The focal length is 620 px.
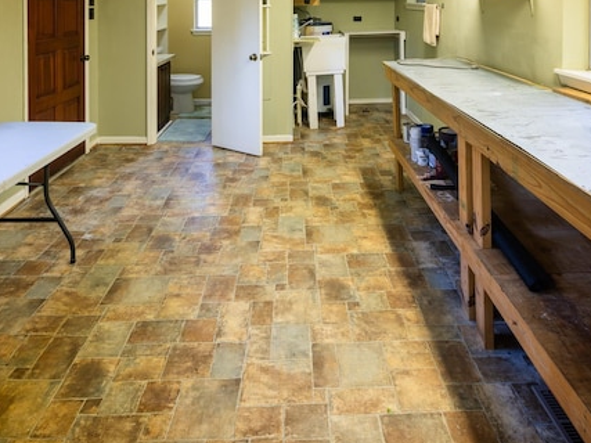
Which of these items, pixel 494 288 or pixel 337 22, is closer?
pixel 494 288

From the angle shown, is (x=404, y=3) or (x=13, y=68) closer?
(x=13, y=68)

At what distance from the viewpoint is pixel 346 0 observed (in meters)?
8.65

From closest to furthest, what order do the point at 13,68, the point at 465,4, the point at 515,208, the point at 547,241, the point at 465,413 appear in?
the point at 465,413, the point at 547,241, the point at 515,208, the point at 13,68, the point at 465,4

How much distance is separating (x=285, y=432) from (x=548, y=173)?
1.14 meters

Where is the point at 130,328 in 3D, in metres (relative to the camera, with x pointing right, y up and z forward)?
(-0.72, -0.47, 2.73)

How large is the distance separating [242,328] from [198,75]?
6.84 metres

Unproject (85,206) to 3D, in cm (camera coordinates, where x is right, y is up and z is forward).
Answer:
(-152, 11, 449)

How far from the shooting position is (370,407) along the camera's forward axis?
2.15 metres

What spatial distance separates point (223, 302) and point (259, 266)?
48cm

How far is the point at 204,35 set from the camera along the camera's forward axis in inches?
360

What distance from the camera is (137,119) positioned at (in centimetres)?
660

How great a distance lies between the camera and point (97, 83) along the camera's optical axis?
6469mm

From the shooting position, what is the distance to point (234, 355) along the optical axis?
8.26ft

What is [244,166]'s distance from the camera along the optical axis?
5687 millimetres

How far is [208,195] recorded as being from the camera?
4800mm

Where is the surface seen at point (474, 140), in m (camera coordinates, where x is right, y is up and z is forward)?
(0.73, 0.33, 2.52)

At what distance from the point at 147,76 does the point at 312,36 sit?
6.77 ft

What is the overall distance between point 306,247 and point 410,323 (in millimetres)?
1102

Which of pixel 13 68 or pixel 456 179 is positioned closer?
pixel 456 179

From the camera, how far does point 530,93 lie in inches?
130

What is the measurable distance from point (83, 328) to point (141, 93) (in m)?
4.28

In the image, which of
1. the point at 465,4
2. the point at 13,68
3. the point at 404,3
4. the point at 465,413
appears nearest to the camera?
the point at 465,413
